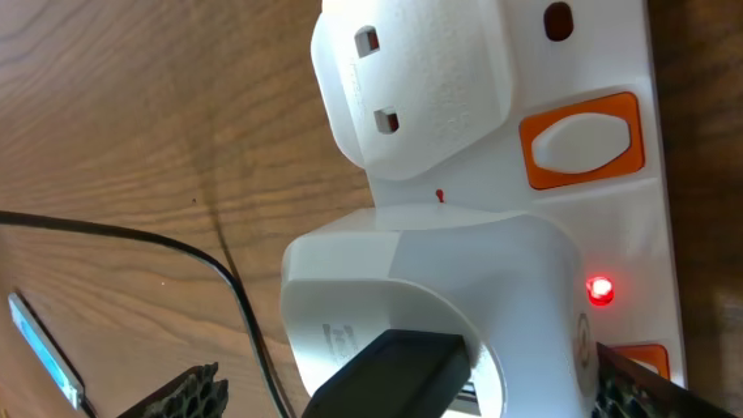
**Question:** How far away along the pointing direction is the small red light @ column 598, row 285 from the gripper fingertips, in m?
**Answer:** Around 0.006 m forward.

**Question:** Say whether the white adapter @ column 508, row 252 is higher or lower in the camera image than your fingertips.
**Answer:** In the camera image, the white adapter @ column 508, row 252 appears higher than the fingertips.

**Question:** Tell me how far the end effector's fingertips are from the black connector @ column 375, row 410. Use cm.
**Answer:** 4.0 cm away.

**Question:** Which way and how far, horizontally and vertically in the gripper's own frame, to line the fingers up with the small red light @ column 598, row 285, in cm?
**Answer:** Shift 4.7 cm right and 2.3 cm up.

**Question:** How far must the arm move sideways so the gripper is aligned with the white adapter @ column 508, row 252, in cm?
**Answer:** Close to 2.2 cm right.

